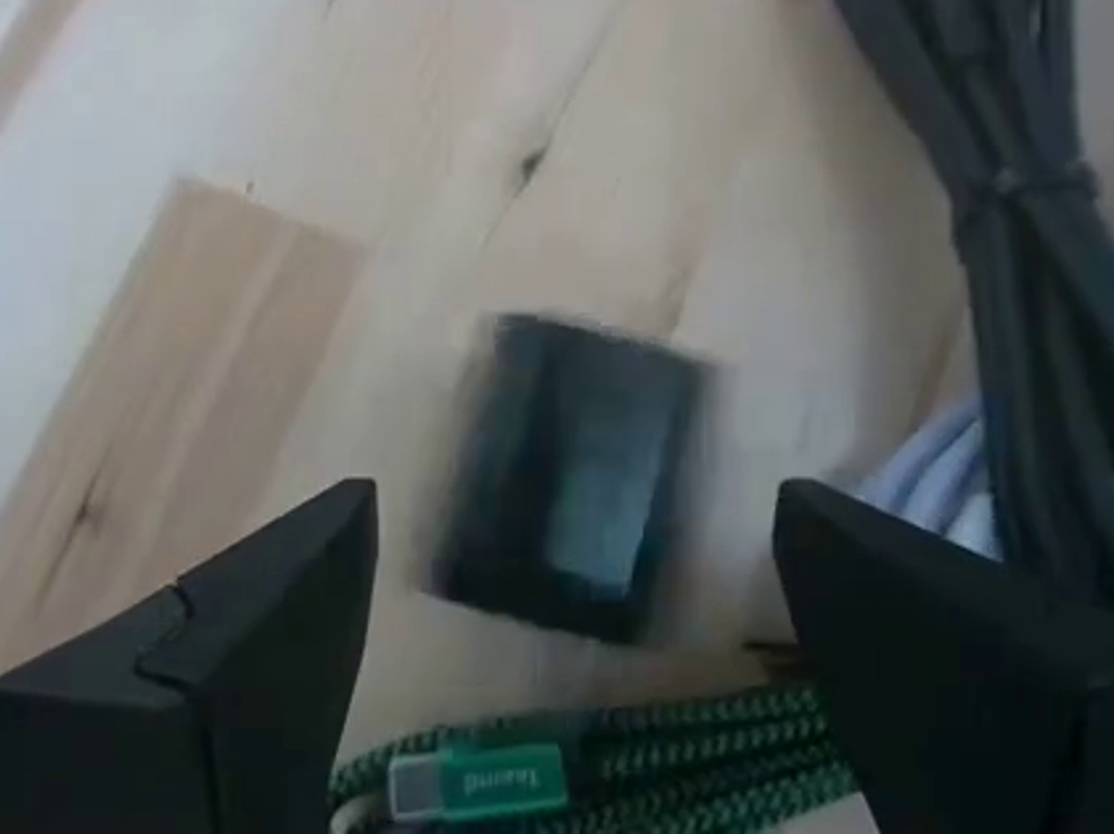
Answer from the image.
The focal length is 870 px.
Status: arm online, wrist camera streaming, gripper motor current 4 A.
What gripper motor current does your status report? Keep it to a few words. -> 4 A
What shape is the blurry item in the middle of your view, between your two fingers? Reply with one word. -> Rectangular
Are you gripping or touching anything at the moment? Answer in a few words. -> No, the gripper looks open and empty.
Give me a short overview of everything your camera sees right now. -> A pale wooden surface fills most of the view, with a blurry black object near the middle. Bundled cables lie around it: a dark bundle and some pale cable on the right, and a green and black braided cable with a green connector at the bottom. Two dark gripper fingers reach in from the lower left and lower right.
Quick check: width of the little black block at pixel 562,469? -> about 1.5in
